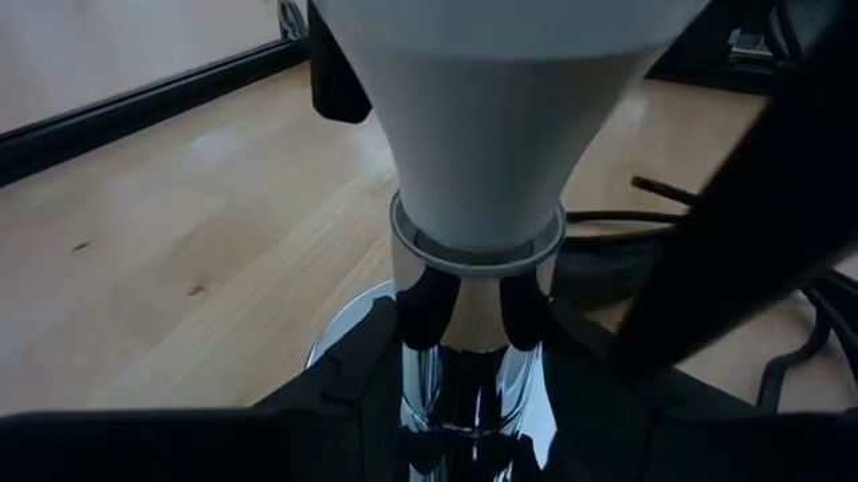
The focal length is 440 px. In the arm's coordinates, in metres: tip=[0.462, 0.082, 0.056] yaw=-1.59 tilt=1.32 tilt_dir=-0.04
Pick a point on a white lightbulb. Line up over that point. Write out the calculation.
White lightbulb: at (477, 147)
Going straight down, the gripper lands at: (452, 445)
Error right in the image ≈ -0.007 m (measured parallel to the ground, though from here the point appears right of the landing spot)
Error up in the image ≈ -0.017 m (measured parallel to the ground, though from here the point appears above the landing spot)
Image right, in the arm's axes = (cos(yaw), sin(yaw)) = (cos(-1.59), sin(-1.59)) = (-0.019, -1.000)
Image up, in the arm's axes = (-sin(yaw), cos(yaw)) = (1.000, -0.019)
Move = error right * image right + error up * image up = -0.007 * (-0.019, -1.000) + (-0.017) * (1.000, -0.019) = (-0.017, 0.007) m
Target = tip + move = (0.462, 0.082) + (-0.017, 0.007) = (0.445, 0.089) m
Distance to move = sqrt((-0.017)^2 + 0.007^2) = 0.018 m
Lined up to begin with (within 0.02 m)? 0.018 < 0.02, so yes
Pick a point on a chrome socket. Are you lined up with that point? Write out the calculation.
Chrome socket: at (461, 388)
Going straight down, the gripper lands at: (452, 445)
Error right in the image ≈ -0.002 m
Error up in the image ≈ -0.010 m (measured parallel to the ground, though from here the point appears above the landing spot)
Image right, in the arm's axes = (cos(yaw), sin(yaw)) = (cos(-1.59), sin(-1.59)) = (-0.019, -1.000)
Image up, in the arm's axes = (-sin(yaw), cos(yaw)) = (1.000, -0.019)
Move = error right * image right + error up * image up = -0.002 * (-0.019, -1.000) + (-0.010) * (1.000, -0.019) = (-0.010, 0.002) m
Target = tip + move = (0.462, 0.082) + (-0.010, 0.002) = (0.452, 0.084) m
Distance to move = sqrt((-0.010)^2 + 0.002^2) = 0.010 m
Lined up (within 0.02 m)? 0.010 < 0.02, so yes
